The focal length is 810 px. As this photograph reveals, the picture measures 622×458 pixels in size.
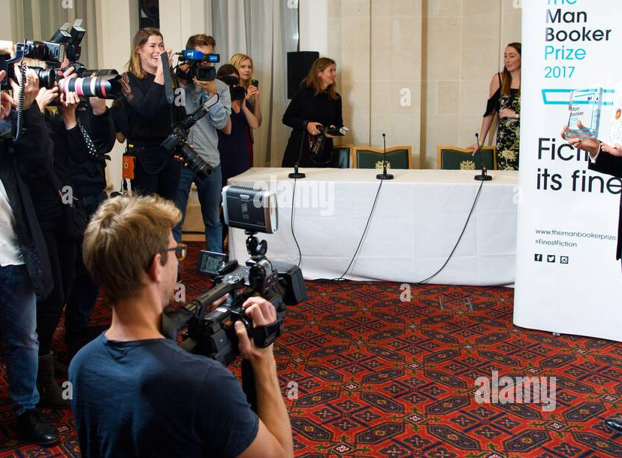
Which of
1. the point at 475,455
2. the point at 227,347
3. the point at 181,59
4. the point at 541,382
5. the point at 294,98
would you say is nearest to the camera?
the point at 227,347

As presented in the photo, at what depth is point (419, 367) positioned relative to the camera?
12.9ft

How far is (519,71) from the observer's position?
6135 millimetres

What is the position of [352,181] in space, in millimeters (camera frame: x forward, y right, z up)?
(5348, 274, 312)

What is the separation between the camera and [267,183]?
17.8 ft

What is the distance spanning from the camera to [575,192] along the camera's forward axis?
414cm

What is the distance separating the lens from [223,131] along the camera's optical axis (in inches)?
221

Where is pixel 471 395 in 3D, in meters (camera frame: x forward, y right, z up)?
(3.59, 0.71, -0.74)

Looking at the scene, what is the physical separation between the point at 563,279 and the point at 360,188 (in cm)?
153

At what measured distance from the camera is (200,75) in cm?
476

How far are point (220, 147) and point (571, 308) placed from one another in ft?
8.62

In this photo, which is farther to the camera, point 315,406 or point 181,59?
point 181,59

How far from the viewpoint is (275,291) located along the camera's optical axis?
184cm

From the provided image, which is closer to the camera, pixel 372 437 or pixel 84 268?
pixel 372 437

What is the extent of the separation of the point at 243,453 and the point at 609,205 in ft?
10.0

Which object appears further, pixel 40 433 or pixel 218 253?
pixel 40 433

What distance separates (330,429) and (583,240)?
1.75m

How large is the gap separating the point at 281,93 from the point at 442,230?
118 inches

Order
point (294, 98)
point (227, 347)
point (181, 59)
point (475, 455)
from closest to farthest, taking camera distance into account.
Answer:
point (227, 347), point (475, 455), point (181, 59), point (294, 98)

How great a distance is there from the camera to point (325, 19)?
7.45 m

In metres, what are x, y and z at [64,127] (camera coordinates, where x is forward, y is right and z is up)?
(3.44, -1.05, 0.43)

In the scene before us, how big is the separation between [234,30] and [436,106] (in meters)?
2.01

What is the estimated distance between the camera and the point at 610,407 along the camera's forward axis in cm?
347
